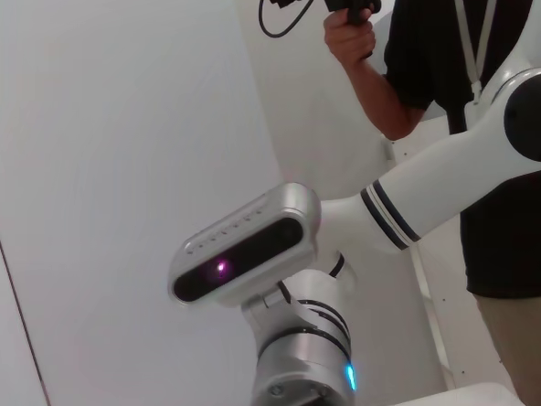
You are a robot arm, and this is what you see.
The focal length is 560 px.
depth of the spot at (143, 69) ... 0.733 m
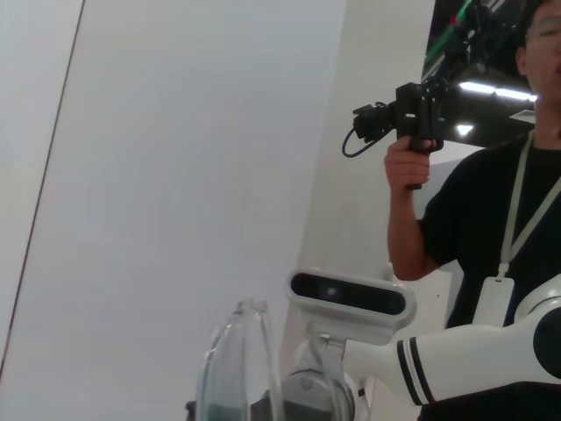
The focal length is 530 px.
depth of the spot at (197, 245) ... 0.773 m
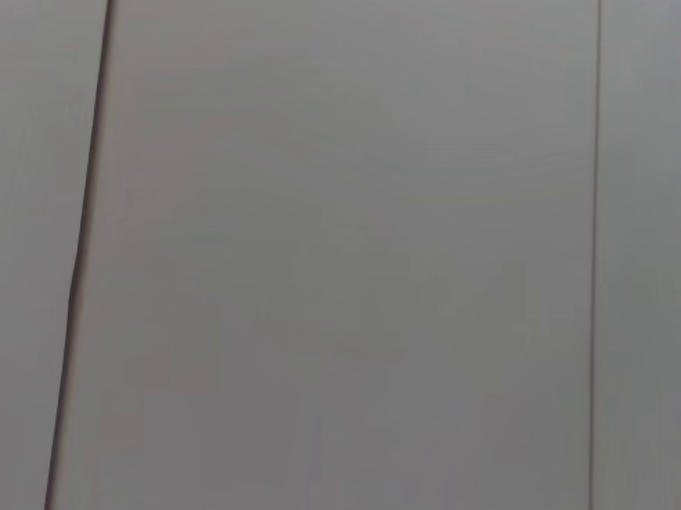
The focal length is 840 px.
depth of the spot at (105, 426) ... 0.377 m
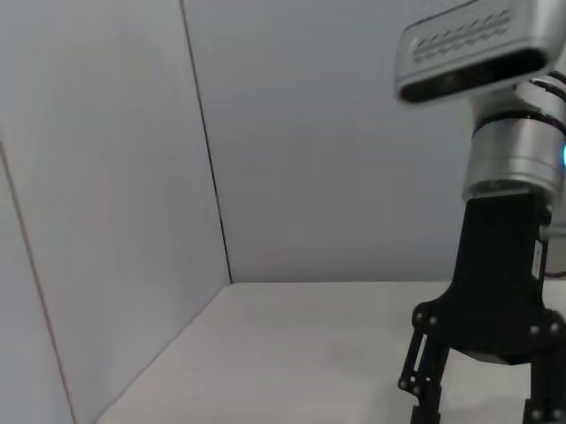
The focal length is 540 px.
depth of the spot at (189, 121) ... 0.776 m
